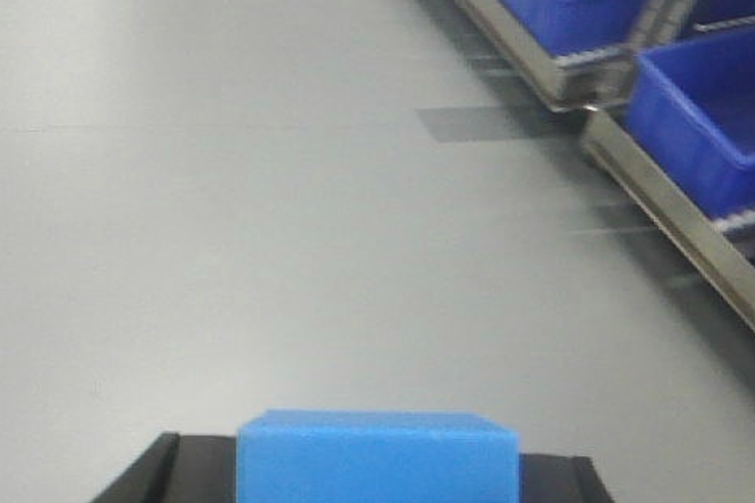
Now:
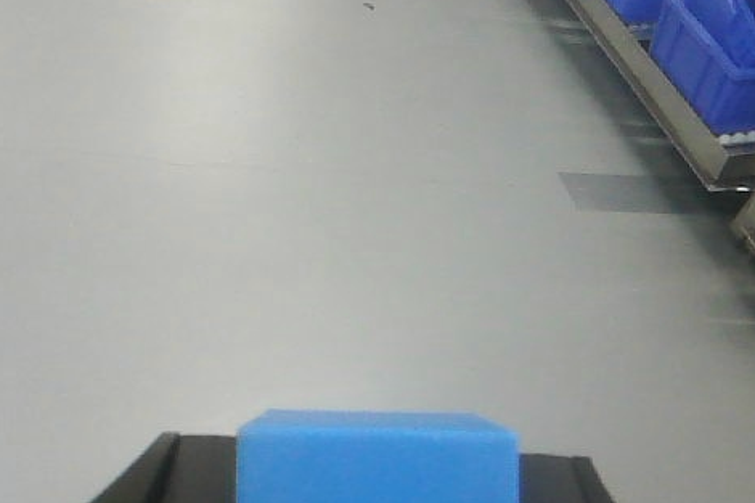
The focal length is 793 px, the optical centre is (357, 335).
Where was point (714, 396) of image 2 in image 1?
[578, 300]
